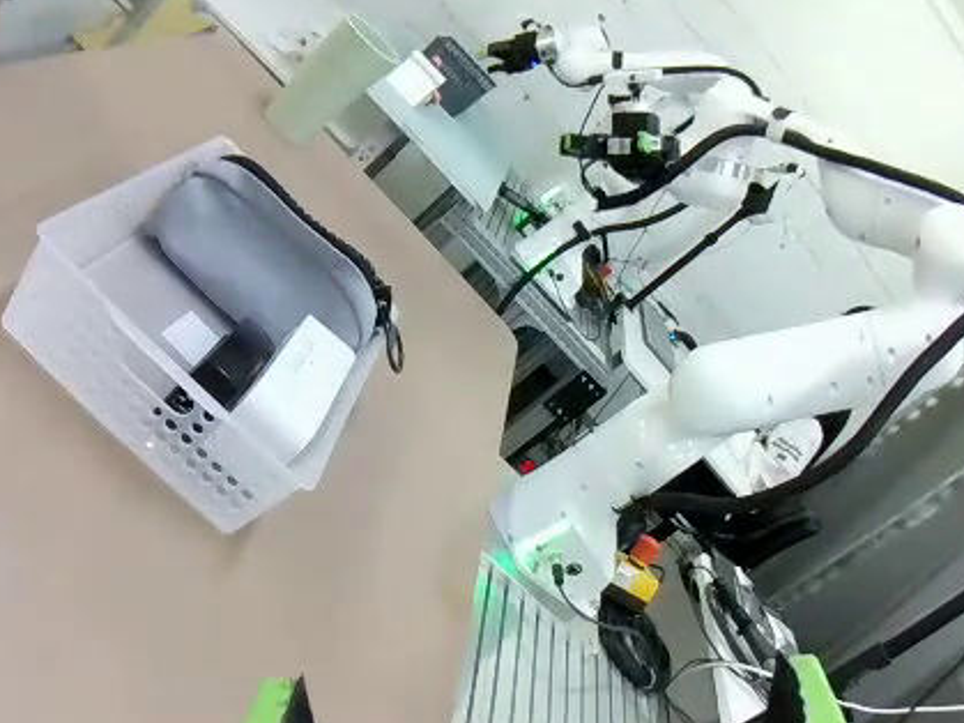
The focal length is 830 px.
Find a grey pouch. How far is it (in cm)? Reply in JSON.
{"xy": [231, 229], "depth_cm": 60.0}
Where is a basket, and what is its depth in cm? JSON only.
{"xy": [97, 298], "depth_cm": 41.3}
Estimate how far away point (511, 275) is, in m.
1.960
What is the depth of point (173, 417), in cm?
44.8
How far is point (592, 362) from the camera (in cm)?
197.9
